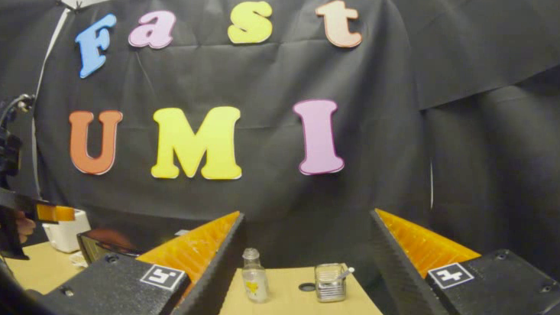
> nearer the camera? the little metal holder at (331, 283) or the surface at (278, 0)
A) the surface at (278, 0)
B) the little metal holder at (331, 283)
B) the little metal holder at (331, 283)
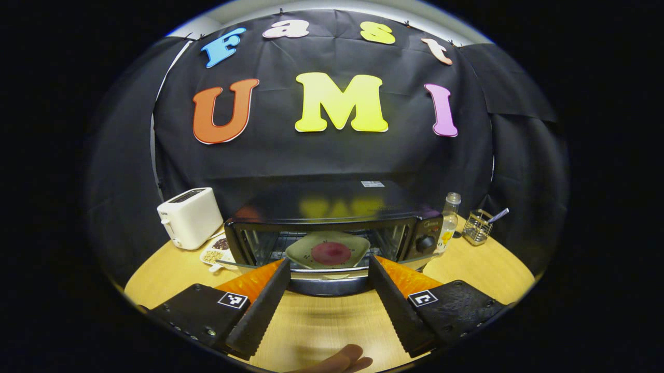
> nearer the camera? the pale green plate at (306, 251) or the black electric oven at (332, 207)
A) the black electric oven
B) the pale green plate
A) the black electric oven
